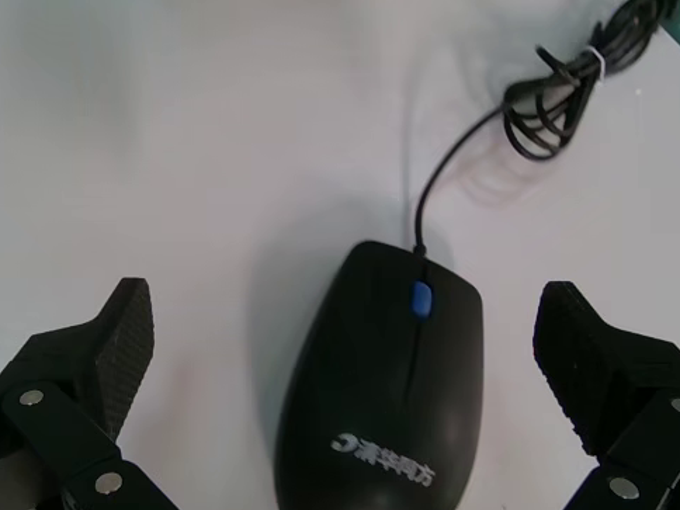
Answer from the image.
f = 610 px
* **camera-to-point (180, 305) distance:** 9 inches
* **point (506, 163) depth beyond point (139, 255):** 3 inches
* **point (528, 299) depth value:** 11 inches
* **point (30, 99) z distance from camera:** 9 inches
* **farther item, point (639, 208) vs point (326, 235):** point (639, 208)
